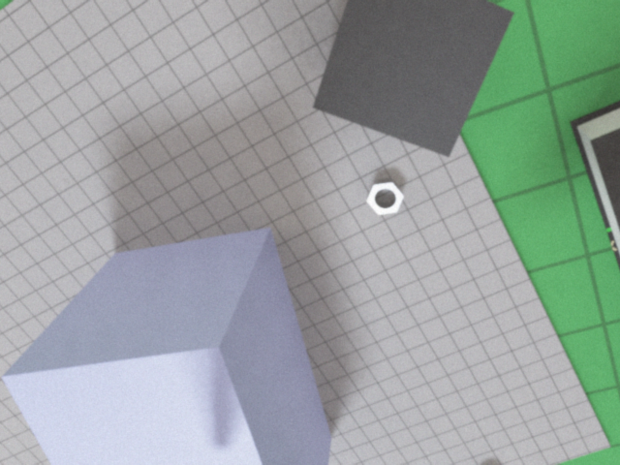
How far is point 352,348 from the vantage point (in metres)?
0.21

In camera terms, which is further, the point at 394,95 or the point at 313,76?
the point at 313,76

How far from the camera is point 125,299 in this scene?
6.57 inches

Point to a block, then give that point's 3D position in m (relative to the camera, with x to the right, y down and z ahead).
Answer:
[176,363], at (-0.031, 0.031, 0.136)

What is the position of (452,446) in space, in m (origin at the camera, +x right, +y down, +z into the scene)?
(0.056, 0.084, 0.222)

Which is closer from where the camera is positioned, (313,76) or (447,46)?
(447,46)

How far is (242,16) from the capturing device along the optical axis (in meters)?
0.16

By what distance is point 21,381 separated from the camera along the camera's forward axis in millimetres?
144

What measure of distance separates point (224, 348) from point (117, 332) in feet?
0.11

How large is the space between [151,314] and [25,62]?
8.6 centimetres

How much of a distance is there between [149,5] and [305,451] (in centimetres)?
14.4

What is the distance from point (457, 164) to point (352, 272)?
1.99 inches

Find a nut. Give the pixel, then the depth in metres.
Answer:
(385, 205), 0.180 metres

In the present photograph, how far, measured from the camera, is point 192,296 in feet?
0.52

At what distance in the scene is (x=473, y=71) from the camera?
128mm

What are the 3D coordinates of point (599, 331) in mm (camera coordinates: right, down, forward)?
(100, 35, 194)

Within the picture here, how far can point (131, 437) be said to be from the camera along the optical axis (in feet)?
0.49

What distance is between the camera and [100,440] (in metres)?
0.15

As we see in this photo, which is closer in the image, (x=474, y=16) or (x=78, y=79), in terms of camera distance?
(x=474, y=16)
